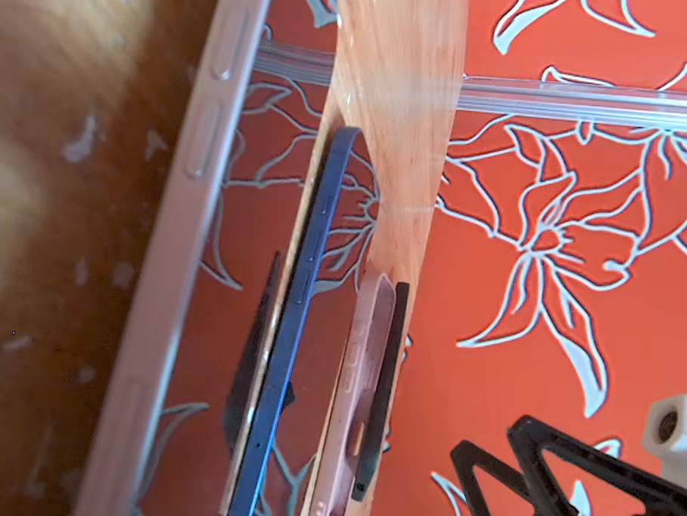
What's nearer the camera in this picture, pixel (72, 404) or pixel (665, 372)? Pixel (72, 404).
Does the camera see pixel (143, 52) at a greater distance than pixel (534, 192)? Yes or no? No.
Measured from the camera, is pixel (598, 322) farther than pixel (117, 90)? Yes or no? Yes.
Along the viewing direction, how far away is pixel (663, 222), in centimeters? 74.4 centimeters.
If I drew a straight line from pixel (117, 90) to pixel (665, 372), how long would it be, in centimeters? 75.7 centimeters.
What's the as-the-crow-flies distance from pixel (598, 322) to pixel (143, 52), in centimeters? 73.6 centimeters.
